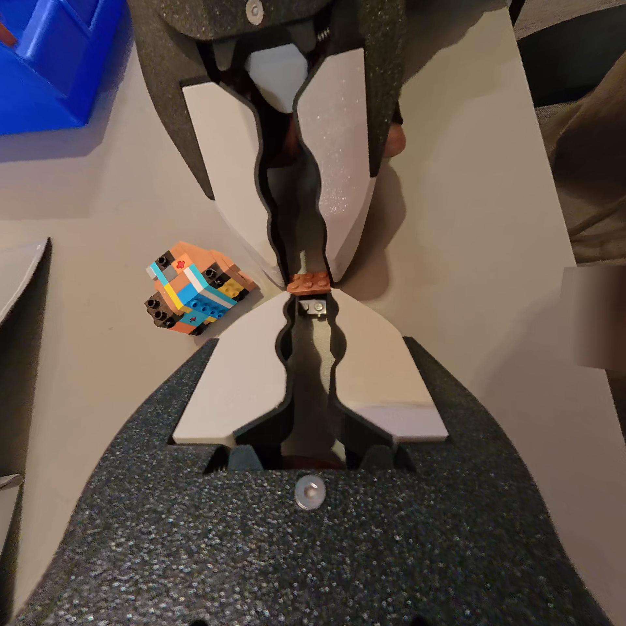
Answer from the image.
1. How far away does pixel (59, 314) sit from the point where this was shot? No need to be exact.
~18cm
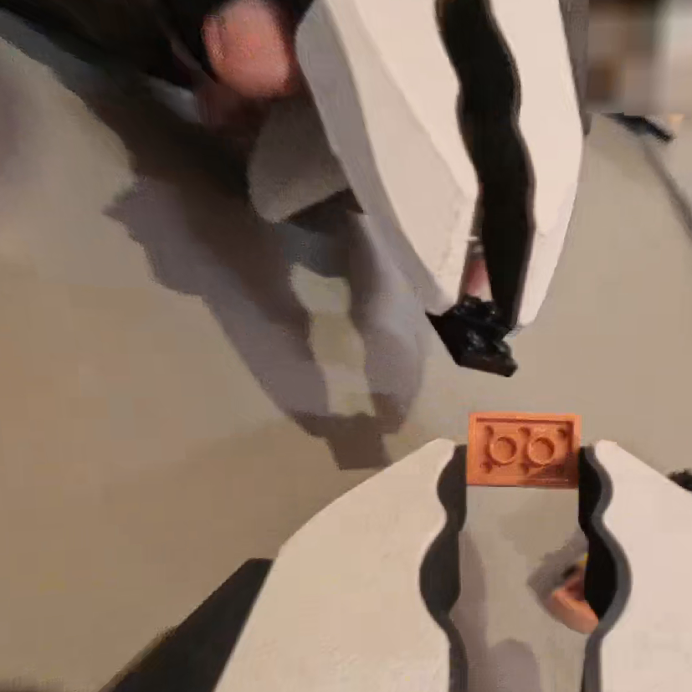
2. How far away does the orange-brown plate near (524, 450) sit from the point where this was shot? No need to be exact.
~14cm
